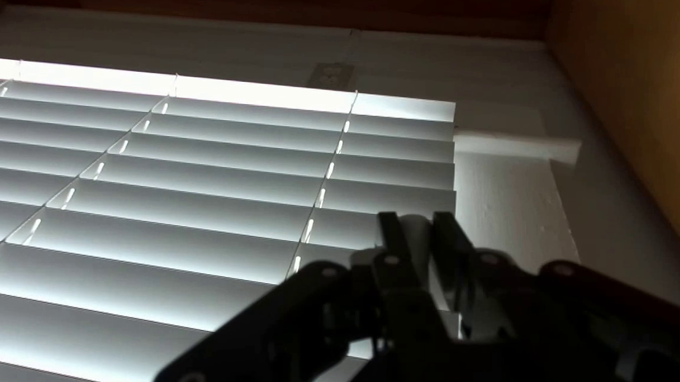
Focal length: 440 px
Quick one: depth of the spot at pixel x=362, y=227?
33.7 centimetres

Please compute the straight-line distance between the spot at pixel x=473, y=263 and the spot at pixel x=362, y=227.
21.2 centimetres

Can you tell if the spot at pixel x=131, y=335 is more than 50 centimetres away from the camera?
nope

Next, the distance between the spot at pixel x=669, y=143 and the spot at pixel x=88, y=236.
57.7 centimetres

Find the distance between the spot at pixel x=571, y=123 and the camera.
65.0 centimetres

